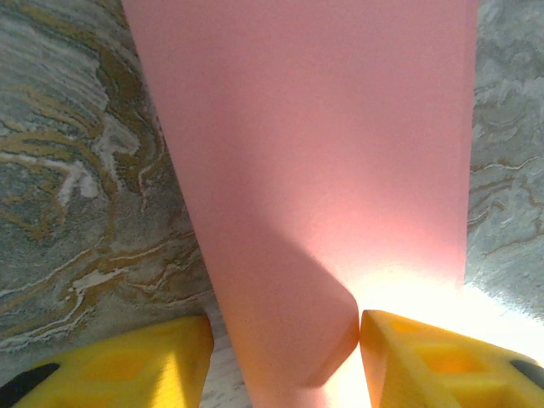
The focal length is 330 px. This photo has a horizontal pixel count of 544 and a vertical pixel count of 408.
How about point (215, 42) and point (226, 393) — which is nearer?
point (215, 42)

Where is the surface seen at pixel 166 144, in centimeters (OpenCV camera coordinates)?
(-2.4, -1.3, 7.2)

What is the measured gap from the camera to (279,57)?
0.233 ft

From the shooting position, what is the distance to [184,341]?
76 millimetres

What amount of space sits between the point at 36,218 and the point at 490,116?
128 mm

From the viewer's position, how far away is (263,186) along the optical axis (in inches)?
3.06

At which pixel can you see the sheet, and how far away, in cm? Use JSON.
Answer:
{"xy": [314, 152], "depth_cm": 8.1}

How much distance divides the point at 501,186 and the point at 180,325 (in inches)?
4.63

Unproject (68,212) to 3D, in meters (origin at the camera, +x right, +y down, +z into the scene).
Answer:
(-0.043, 0.002, 0.069)

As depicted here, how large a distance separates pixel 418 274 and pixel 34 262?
0.356ft

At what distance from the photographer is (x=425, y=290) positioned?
0.386 feet

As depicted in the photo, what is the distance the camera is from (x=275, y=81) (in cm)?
7.2

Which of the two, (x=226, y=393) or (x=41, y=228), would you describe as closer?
(x=41, y=228)

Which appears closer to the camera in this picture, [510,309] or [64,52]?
[64,52]

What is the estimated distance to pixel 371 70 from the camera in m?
0.081

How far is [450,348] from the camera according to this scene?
6.9cm

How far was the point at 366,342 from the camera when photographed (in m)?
0.086

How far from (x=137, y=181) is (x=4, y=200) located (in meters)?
0.024
